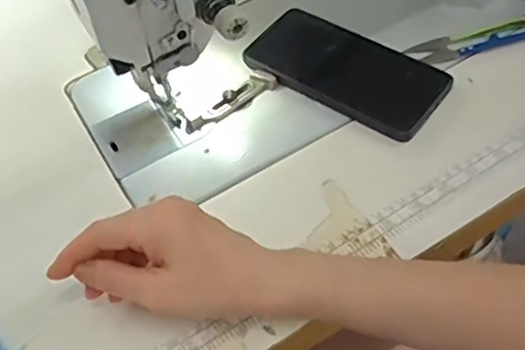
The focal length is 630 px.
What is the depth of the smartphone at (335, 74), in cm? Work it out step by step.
Opposite edges: (263, 32), (432, 113)
True size across the view ≈ 15.3 cm
Size in the image = √((432 − 263)² + (113 − 32)²) = 187 px
Distance = focal length × true size ÷ size in the image = 630 × 15.3 ÷ 187 = 51.5 cm
